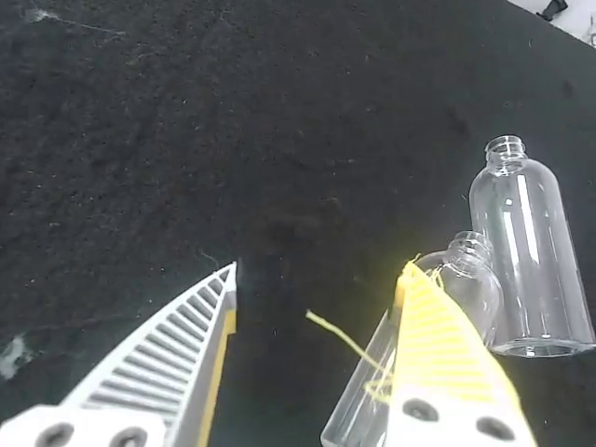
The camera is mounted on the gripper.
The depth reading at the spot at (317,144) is 22.5 cm.
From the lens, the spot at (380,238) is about 21.2 cm away.
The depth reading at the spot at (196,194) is 19.8 cm.
